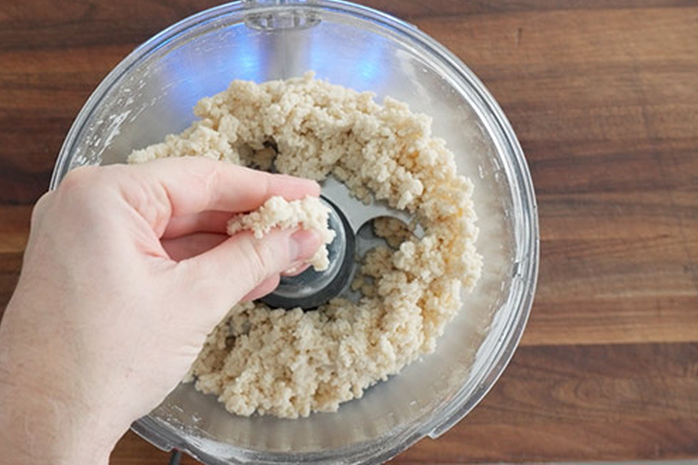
> Let me know the depth of point (660, 300). Answer in centimetres. A rough figure will do. Return JSON.
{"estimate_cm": 62}
> What is the depth value of the pale dough clump at (385, 274), in centimetres? A rough figure will do. Return JSON.
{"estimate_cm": 56}
> Could you tell me how far apart point (6, 20) and the pale dough clump at (385, 274) really are, in centimetres? A rough figure will do. Return JSON.
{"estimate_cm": 25}
> Between point (587, 156) and the dough crumb at (288, 219), what's the distance, in centimetres? A rough figure will do. Return JSON.
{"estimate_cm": 21}
> Check whether the dough crumb at (288, 219) lies at a greater depth than point (6, 20). Return JSON.
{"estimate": false}
> What's the z-distance of point (587, 156) from the camera, in centimetres? A rough figure will do. Return JSON.
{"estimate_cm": 62}
